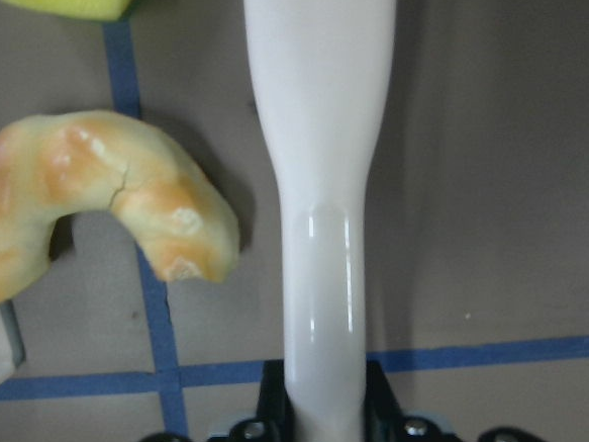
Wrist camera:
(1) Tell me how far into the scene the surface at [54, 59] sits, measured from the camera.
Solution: I'd estimate 169 millimeters.
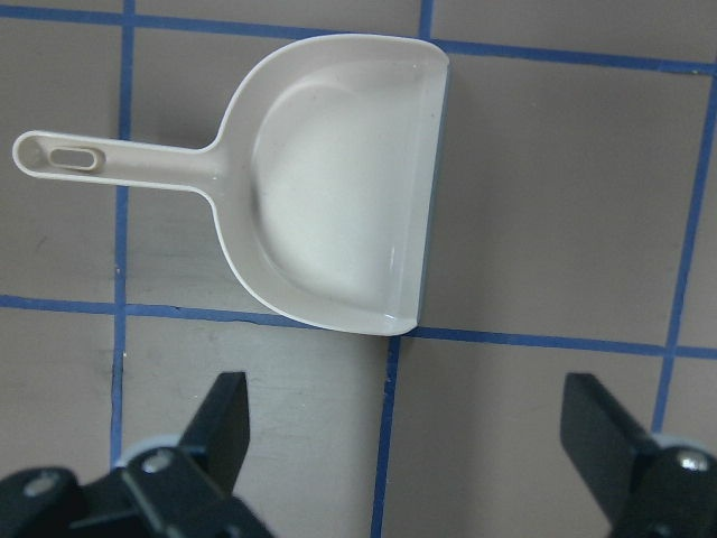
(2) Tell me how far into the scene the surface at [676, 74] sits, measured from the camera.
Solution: I'd estimate 437 millimeters.
